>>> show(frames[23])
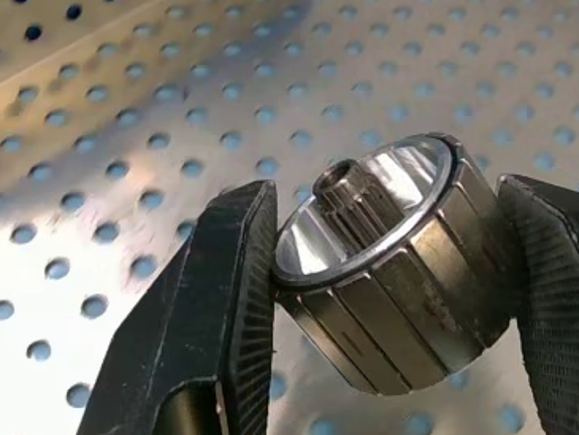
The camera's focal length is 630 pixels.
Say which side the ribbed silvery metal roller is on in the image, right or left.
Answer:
Right.
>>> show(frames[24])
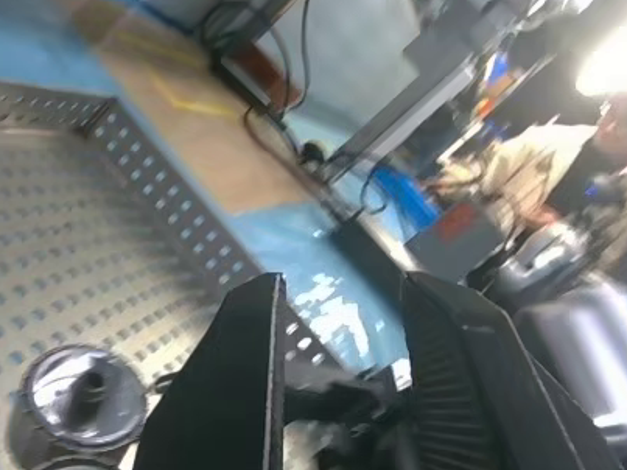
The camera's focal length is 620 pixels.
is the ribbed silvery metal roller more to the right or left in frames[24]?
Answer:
Left.
